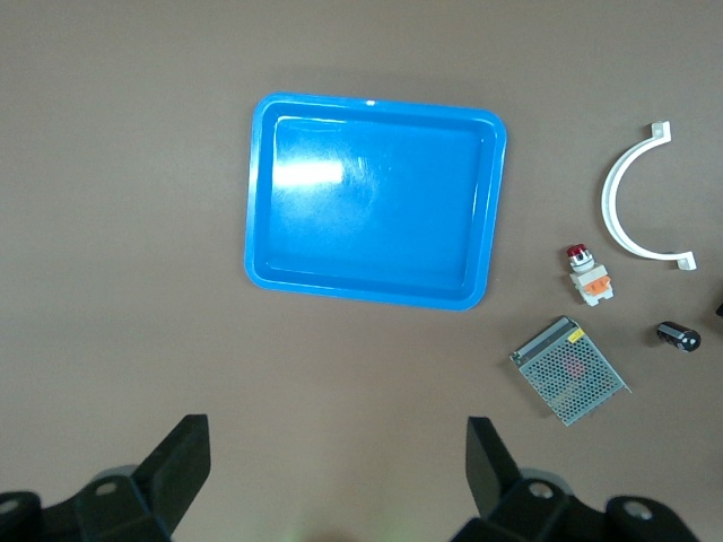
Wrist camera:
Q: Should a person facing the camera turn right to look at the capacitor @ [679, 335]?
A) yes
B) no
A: B) no
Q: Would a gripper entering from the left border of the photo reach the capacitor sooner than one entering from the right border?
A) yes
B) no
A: B) no
